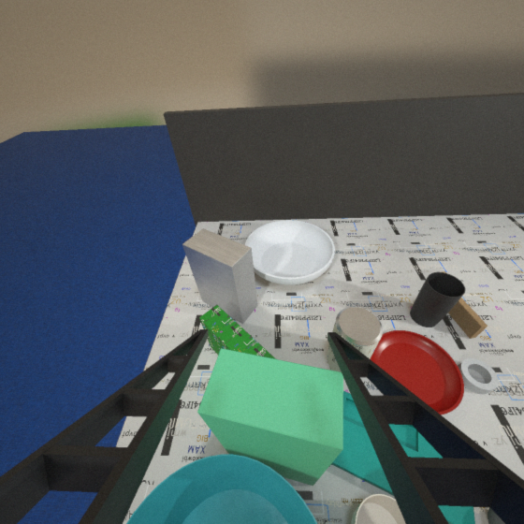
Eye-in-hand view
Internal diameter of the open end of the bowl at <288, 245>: 8.0 in
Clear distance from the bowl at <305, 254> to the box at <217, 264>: 1.8 in
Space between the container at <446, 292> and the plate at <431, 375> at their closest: 1.3 in
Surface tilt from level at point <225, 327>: 0 deg
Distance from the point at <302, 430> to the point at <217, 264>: 11.4 in
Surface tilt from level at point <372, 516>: 0 deg
